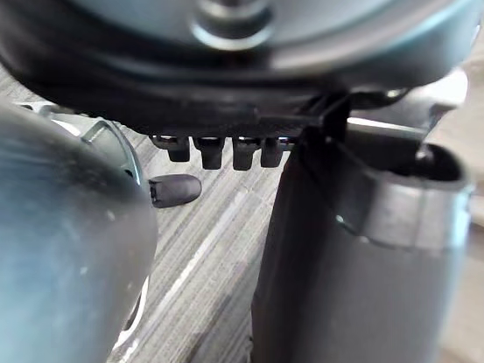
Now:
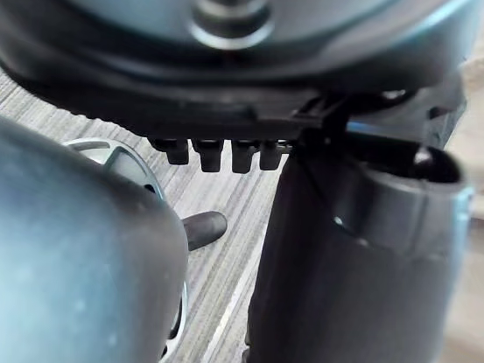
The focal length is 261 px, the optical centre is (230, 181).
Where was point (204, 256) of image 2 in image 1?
[174, 213]
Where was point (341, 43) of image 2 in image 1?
moved
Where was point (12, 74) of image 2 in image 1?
on the gripper
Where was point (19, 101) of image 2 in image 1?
out of view
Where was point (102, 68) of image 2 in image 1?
on the gripper
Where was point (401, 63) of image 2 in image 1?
on the gripper
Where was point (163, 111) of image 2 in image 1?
on the gripper
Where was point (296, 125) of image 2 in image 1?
on the gripper
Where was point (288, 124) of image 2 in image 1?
on the gripper
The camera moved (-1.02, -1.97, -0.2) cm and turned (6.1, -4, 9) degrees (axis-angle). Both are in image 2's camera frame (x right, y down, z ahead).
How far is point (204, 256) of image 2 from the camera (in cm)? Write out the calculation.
In image 1: (174, 213)
Lens distortion: small
Corrected for the turn = (174, 213) rotated by (-6.1, 4, -9) degrees = (200, 248)
Disparity in y = 248 - 256 = -8 px, too small to triangulate
Depth by eye ~ 59.8 cm
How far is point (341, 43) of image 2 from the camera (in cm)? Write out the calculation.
In image 1: it moved, so can't triangulate
Depth by eye ~ 4.6 cm
